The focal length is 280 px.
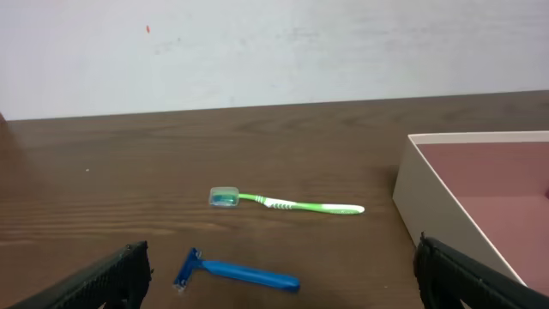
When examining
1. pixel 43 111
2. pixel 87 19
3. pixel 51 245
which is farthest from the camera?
pixel 43 111

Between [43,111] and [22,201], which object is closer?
[22,201]

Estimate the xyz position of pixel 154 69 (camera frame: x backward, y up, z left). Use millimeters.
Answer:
(-545, 168, 239)

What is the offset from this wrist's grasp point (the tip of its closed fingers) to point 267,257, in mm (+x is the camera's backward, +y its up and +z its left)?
(-190, -71, 8)

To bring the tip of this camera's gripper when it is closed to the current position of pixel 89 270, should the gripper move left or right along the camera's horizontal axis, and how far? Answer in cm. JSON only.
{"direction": "left", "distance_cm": 4.6}

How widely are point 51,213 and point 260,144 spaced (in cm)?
30.0

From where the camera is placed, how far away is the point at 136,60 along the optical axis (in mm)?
533

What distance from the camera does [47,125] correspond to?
0.559 metres

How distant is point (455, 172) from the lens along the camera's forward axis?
12.95 inches

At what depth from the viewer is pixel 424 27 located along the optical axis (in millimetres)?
535

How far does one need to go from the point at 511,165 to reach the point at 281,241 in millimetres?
282

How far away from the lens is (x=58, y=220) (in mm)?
338

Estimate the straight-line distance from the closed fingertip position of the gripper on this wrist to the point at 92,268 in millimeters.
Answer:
53

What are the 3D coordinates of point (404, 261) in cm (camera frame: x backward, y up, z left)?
(-27.6, -10.6, -12.8)

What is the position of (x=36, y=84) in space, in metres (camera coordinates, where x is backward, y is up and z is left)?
(-0.544, 0.140, 0.474)

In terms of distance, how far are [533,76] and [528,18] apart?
0.139 m

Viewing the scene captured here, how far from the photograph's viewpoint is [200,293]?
25.5 cm

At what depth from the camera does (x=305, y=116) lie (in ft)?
1.827

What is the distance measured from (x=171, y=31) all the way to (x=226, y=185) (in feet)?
1.056

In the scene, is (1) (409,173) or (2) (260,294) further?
(1) (409,173)

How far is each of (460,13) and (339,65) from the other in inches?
9.56

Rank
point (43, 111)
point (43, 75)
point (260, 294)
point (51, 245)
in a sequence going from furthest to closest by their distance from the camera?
point (43, 111) > point (43, 75) > point (51, 245) > point (260, 294)

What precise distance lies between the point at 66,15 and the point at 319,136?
1.613ft

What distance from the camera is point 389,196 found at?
14.05 inches

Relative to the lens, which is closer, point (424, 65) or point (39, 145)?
point (39, 145)

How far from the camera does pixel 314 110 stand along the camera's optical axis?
57.9 cm

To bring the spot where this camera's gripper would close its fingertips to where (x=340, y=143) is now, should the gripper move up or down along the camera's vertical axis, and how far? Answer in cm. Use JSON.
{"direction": "up", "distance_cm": 5.3}
